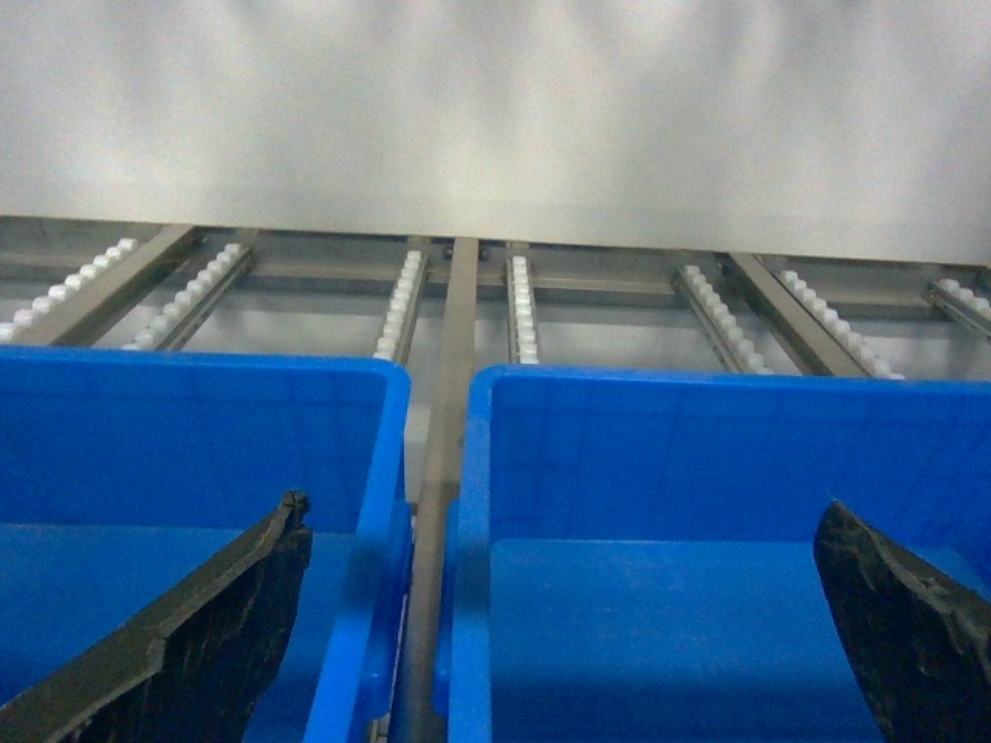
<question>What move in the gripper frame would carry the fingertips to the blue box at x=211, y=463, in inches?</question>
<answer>left 8.7, down 7.7, forward 10.9</answer>
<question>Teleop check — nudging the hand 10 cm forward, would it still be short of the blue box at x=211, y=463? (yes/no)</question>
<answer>yes</answer>
